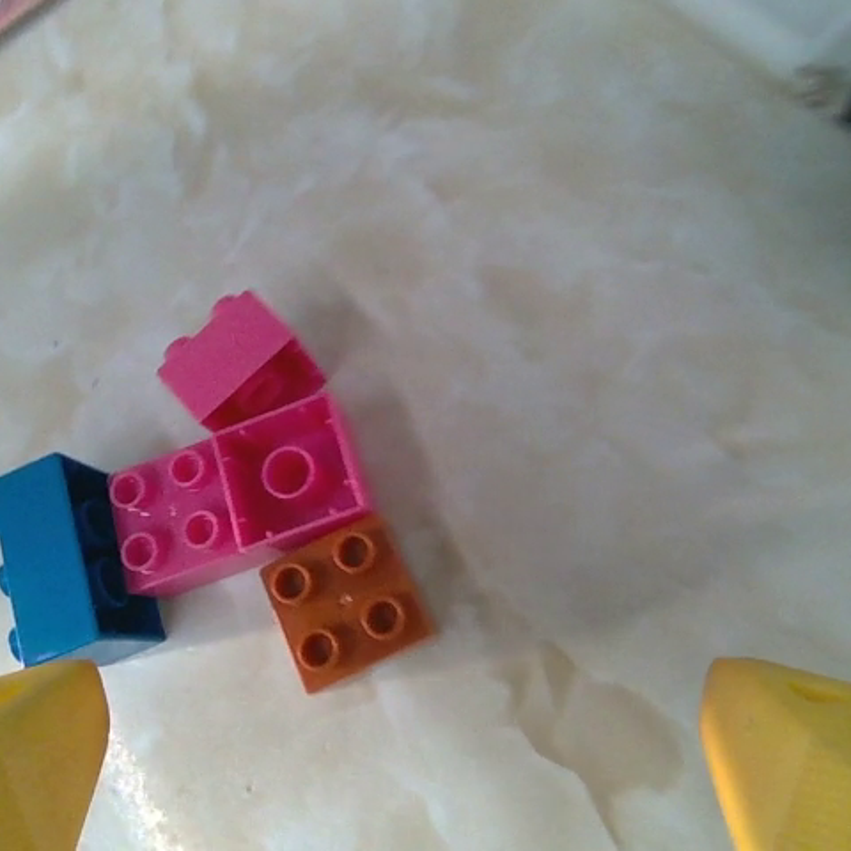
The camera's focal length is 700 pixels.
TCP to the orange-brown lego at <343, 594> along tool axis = 5.9 cm
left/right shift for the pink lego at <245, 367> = 3.8 cm to the left
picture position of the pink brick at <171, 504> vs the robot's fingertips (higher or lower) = higher
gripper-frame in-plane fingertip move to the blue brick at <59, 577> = 7.9 cm to the left, 2.7 cm down
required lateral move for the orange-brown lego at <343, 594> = left
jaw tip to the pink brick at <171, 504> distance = 10.0 cm
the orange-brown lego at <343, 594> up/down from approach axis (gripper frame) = 3.1 cm down
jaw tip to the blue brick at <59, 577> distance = 10.4 cm
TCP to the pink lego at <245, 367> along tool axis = 9.0 cm
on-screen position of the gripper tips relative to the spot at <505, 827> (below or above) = above
